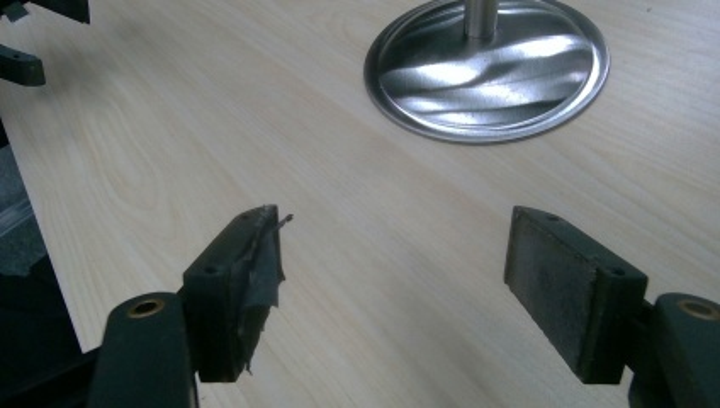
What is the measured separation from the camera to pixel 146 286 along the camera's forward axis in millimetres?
198

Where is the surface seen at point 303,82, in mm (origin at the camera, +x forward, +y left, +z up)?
(259, 40, 85)

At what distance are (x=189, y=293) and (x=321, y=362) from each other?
0.356ft

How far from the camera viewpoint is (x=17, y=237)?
3.329ft

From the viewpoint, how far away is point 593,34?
224mm

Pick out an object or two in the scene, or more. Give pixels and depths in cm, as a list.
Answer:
- rippled base dish [486,72]: 22.1 cm

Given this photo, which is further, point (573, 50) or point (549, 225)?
point (573, 50)

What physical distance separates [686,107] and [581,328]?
0.189m

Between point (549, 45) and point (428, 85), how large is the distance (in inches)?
3.05

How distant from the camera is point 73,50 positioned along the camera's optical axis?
13.87 inches

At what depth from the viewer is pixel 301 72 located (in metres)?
0.266

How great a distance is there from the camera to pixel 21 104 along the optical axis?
0.320 m

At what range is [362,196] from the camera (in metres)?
0.201

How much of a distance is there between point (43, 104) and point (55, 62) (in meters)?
0.063

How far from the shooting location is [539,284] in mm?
86

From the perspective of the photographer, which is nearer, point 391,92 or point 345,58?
point 391,92

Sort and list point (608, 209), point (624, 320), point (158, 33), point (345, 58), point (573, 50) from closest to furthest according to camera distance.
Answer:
point (624, 320) < point (608, 209) < point (573, 50) < point (345, 58) < point (158, 33)

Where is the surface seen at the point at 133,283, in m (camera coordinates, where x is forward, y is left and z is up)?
(0.201, 0.124, -0.043)
